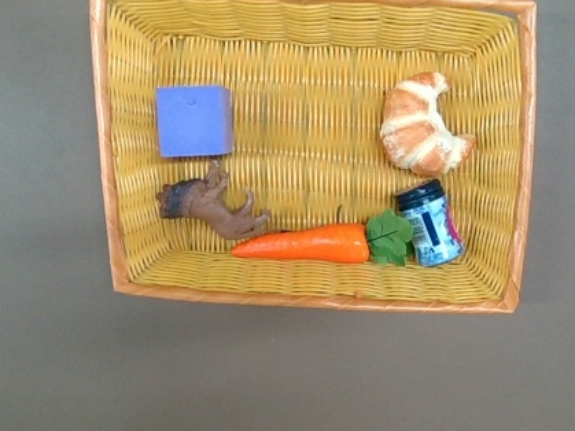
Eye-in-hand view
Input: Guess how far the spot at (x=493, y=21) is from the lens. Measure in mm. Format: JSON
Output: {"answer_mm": 470}
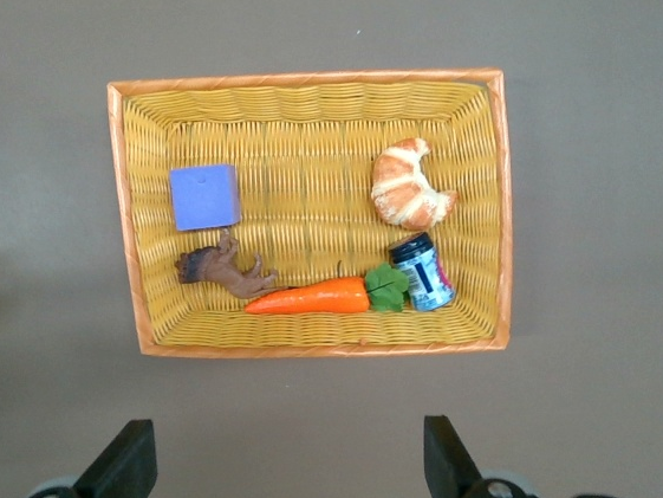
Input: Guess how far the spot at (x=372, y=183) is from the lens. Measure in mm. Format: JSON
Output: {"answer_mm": 519}
